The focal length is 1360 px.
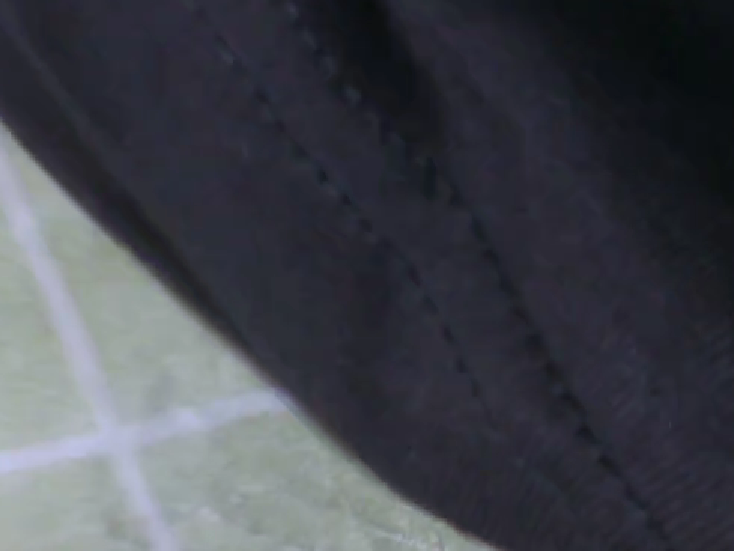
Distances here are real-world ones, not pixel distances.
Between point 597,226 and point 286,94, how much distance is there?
1.20 inches

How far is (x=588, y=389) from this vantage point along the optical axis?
4.45 inches

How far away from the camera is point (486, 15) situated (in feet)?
0.395

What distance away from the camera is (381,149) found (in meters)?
0.123

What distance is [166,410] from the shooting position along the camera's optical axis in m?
0.150

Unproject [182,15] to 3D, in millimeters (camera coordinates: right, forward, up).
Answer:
(-17, 124, 24)

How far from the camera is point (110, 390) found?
148 mm

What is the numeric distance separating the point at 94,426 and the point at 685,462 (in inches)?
2.78

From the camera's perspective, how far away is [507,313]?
0.118m

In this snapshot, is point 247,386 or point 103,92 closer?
point 103,92

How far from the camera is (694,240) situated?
0.111 meters

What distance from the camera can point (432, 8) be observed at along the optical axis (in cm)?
12.2

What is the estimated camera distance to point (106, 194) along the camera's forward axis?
0.437ft

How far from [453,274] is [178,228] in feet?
0.091

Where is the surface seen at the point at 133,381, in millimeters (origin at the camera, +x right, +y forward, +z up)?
(-26, 148, -12)

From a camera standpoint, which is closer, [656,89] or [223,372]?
[656,89]

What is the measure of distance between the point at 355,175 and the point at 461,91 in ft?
0.039

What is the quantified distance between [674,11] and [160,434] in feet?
0.230

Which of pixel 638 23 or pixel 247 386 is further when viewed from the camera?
pixel 247 386

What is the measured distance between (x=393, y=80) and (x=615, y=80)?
19 millimetres

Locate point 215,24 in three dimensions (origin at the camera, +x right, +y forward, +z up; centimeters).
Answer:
(-1.4, 12.3, 2.3)
